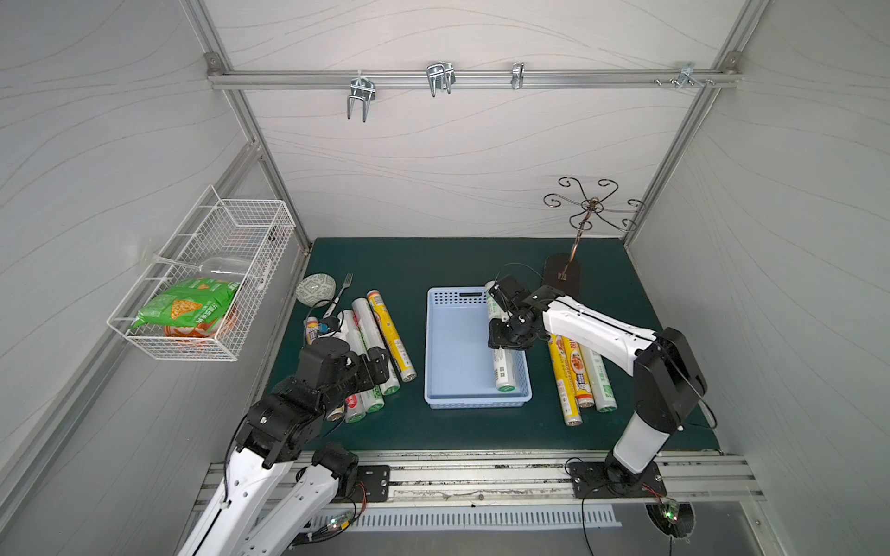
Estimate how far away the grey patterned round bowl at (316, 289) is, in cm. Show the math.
Endpoints: (299, 282), (333, 296)
Actual size ≈ 11.0 cm
Apparent size = √((333 − 299)² + (296 − 282)²) = 37 px
Focal length ≈ 340 px
Distance = focal length × actual size ÷ apparent size = 340 × 11.0 ÷ 37 = 101.1 cm
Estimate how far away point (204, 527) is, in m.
0.402
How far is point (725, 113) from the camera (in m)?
0.854
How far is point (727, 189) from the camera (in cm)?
84.0
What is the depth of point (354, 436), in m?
0.823
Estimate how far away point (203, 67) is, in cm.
77.2
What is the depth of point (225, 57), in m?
0.794
